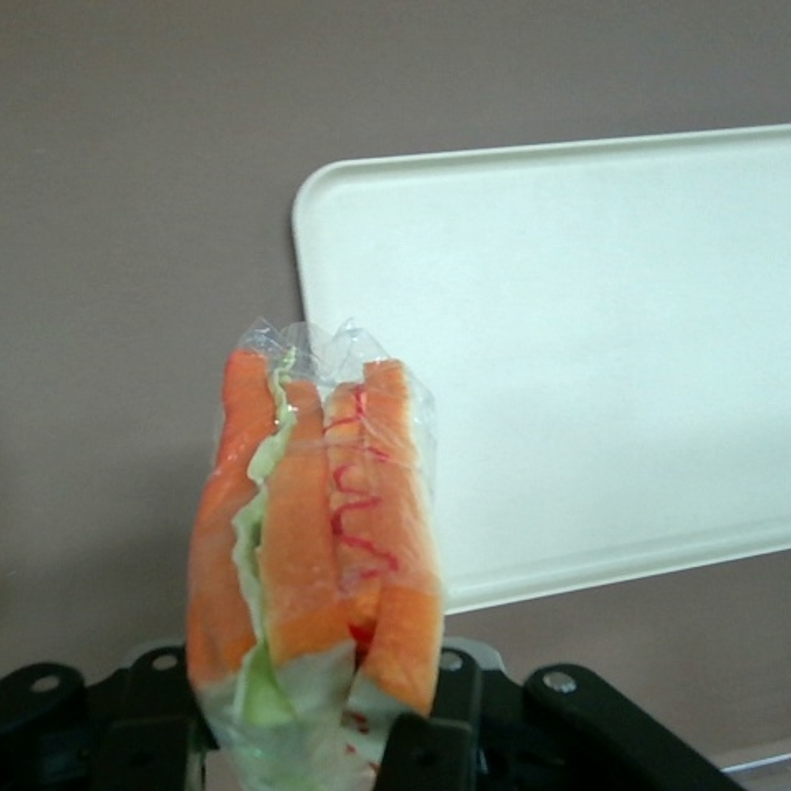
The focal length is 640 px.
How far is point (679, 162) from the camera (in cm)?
40.0
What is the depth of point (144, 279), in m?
0.36
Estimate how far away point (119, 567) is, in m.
0.35
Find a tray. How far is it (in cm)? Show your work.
Location: (641, 322)
Endpoints: (583, 142), (621, 579)
Size in the image = sqrt((621 - 583)^2 + (579 - 142)^2) = 439 px
Actual size ≈ 27.0 cm
Distance = focal length * actual size / size in the image = 640 * 27.0 / 439 = 39.4 cm
